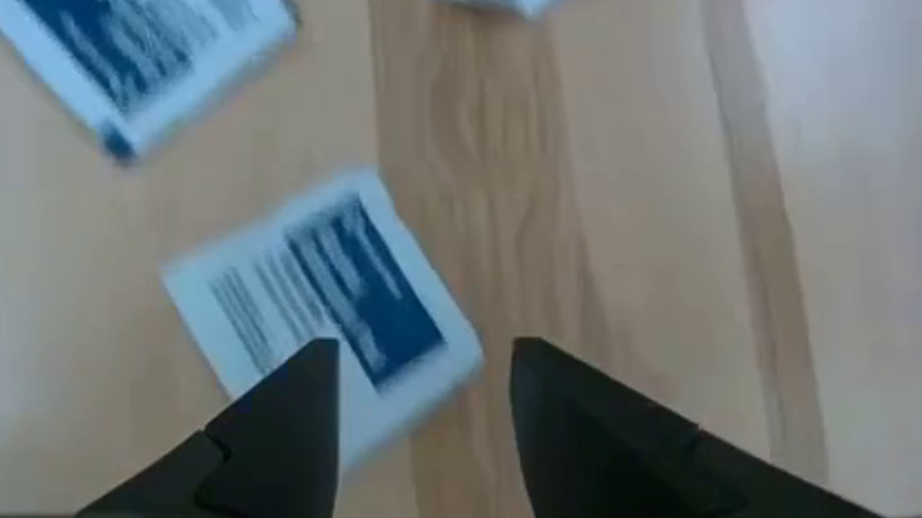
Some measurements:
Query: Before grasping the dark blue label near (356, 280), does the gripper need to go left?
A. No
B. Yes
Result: B. Yes
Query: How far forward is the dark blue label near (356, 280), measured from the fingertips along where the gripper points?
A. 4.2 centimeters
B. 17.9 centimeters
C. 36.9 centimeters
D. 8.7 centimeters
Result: A. 4.2 centimeters
